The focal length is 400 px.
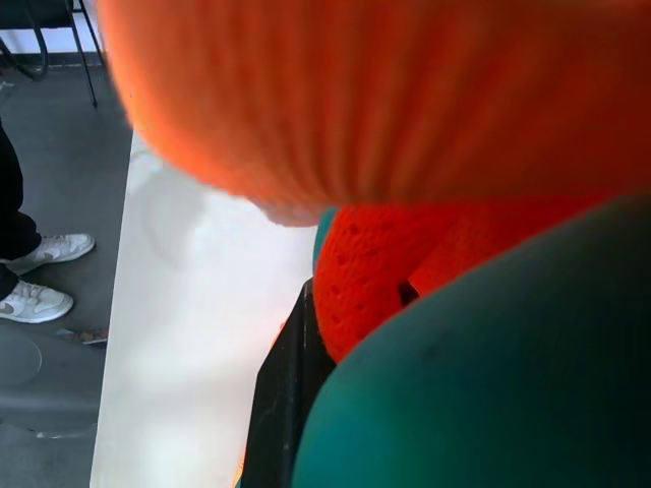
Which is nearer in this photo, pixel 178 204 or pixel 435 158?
pixel 435 158

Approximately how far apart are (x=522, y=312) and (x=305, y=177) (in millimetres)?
46

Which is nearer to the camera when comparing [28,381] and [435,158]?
[435,158]

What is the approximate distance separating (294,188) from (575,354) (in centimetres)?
5.7

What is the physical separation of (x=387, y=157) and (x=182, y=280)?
0.27 metres

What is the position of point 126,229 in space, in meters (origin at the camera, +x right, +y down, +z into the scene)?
(-0.165, -0.012, 0.341)

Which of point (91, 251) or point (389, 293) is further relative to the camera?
point (91, 251)

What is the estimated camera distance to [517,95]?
0.06 m

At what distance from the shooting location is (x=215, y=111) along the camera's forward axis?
72 mm

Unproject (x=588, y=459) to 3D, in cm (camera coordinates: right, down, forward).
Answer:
(3.6, 2.9, 5.3)

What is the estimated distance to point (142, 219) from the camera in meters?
0.35

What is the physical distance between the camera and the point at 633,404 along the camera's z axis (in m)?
0.05

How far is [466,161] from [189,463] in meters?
0.23

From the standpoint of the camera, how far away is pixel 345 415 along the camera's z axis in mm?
66

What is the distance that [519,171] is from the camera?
0.07 m

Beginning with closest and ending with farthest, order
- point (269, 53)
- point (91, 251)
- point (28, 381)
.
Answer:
1. point (269, 53)
2. point (28, 381)
3. point (91, 251)

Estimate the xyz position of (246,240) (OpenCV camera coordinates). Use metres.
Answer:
(-0.063, -0.003, 0.345)

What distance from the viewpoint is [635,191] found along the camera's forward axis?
65 millimetres

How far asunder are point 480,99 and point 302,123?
1.13 inches

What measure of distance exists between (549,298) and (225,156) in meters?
0.07

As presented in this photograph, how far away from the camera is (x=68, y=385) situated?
39.0cm

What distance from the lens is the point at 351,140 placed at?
0.07 meters

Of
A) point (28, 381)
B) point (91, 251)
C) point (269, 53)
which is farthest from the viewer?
point (91, 251)
